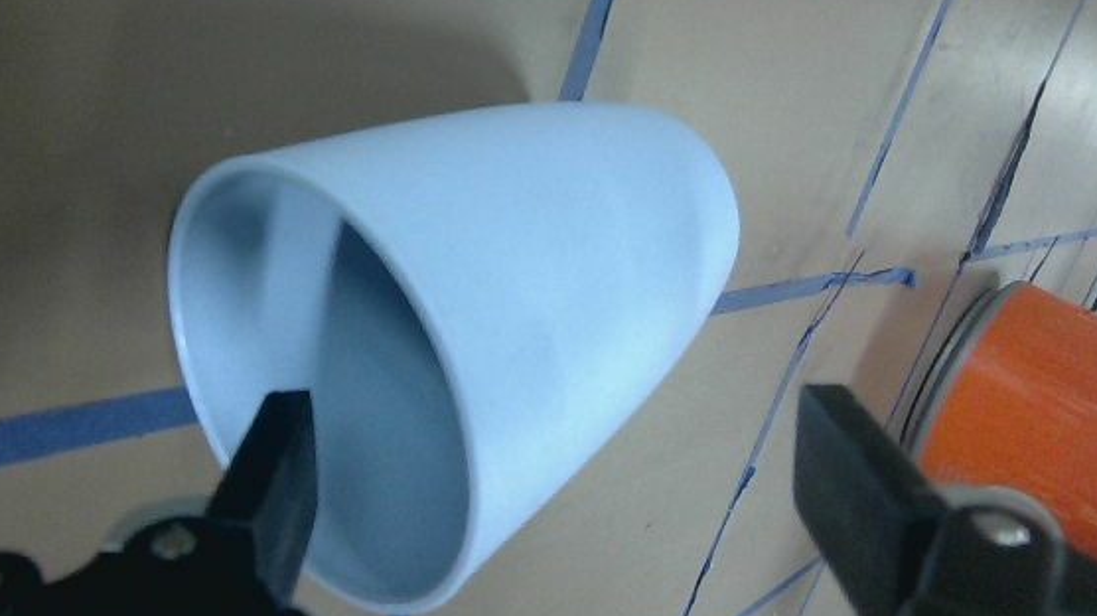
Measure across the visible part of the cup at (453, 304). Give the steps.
True span ≈ 7.2 cm
Edge pixels: (295, 147), (597, 448)
Span in pixels = √((597 − 295)² + (448 − 147)²) = 426 px
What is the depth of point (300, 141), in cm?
18.3
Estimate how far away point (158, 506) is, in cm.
19.2
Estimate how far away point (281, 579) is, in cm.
12.2
